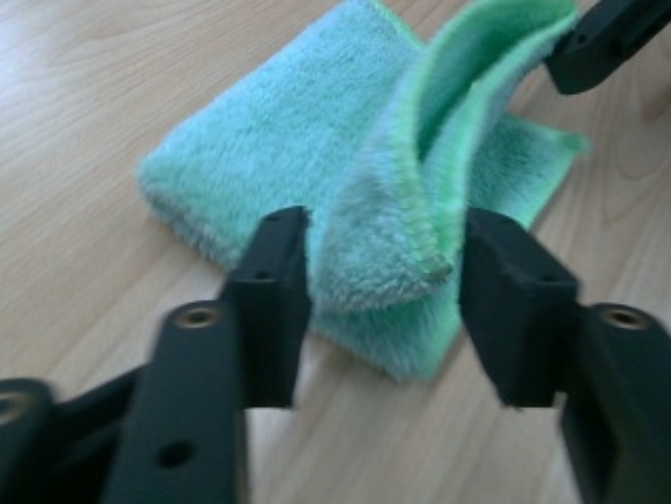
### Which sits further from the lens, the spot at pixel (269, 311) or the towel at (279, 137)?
towel at (279, 137)

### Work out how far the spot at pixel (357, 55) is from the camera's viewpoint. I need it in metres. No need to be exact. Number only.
0.17

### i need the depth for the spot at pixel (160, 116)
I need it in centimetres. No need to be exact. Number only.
19

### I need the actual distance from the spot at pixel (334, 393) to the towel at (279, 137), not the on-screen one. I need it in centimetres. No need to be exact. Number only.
9

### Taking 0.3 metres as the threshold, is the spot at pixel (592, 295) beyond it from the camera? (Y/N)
N.

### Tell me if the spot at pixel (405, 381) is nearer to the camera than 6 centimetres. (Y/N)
N.

